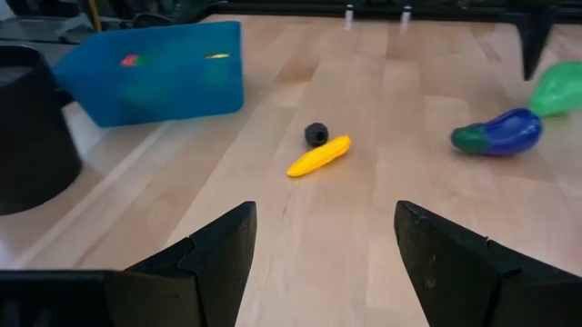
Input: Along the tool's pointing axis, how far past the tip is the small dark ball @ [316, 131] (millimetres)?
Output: About 165 mm along the axis.
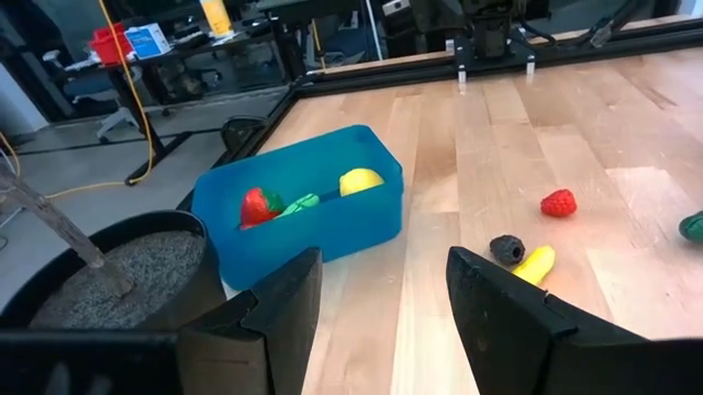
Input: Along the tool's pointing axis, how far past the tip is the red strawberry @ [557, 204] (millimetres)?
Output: About 184 mm along the axis.
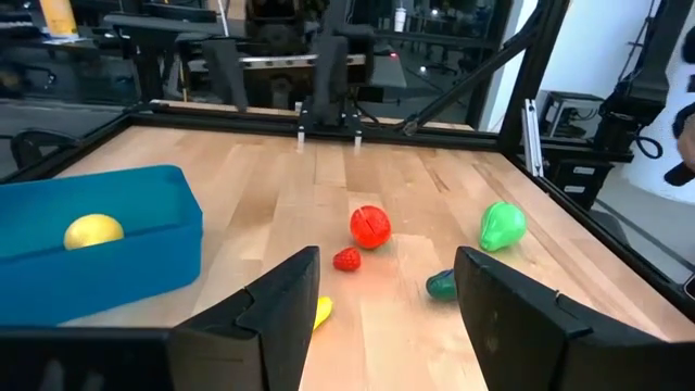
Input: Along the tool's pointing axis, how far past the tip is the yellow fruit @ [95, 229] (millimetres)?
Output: About 180 mm along the axis.
